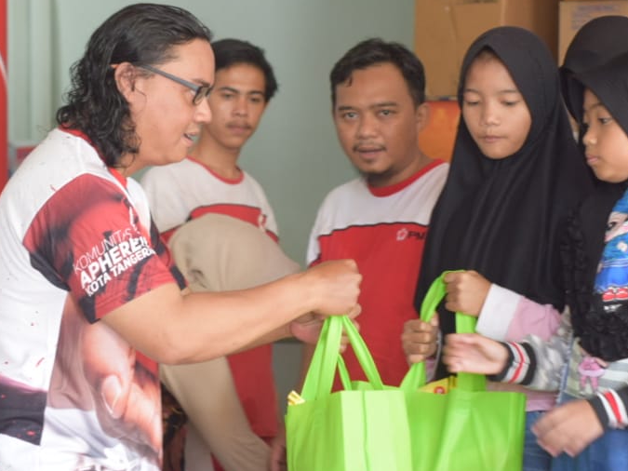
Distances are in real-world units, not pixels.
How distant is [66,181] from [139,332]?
250 mm

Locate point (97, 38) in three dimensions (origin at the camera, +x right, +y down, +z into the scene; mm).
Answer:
(-347, -315, 1979)

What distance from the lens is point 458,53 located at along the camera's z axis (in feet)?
14.3

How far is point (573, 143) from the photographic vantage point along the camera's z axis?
2446mm

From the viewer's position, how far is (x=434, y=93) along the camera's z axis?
4.42m

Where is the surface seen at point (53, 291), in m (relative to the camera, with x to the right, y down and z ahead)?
(-0.39, 0.08, 1.85)

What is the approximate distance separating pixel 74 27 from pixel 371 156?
4534mm

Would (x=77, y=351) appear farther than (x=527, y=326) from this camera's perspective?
No

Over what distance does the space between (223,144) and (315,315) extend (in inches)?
60.2

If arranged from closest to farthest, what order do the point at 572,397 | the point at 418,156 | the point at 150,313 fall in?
the point at 150,313
the point at 572,397
the point at 418,156

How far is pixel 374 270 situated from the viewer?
300cm

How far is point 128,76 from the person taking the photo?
1.95 metres

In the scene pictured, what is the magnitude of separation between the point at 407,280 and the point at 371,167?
1.13 feet

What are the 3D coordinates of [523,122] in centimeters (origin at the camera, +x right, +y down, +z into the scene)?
(41, -22, 243)

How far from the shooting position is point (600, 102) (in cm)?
211

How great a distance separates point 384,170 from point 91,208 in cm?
141

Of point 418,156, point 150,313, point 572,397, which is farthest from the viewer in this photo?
point 418,156

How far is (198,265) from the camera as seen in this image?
3107mm

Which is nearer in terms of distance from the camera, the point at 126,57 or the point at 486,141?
the point at 126,57

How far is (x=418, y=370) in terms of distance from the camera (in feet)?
7.32

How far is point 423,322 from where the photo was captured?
2251mm

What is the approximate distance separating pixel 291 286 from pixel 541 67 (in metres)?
0.79

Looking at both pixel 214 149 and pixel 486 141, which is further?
pixel 214 149
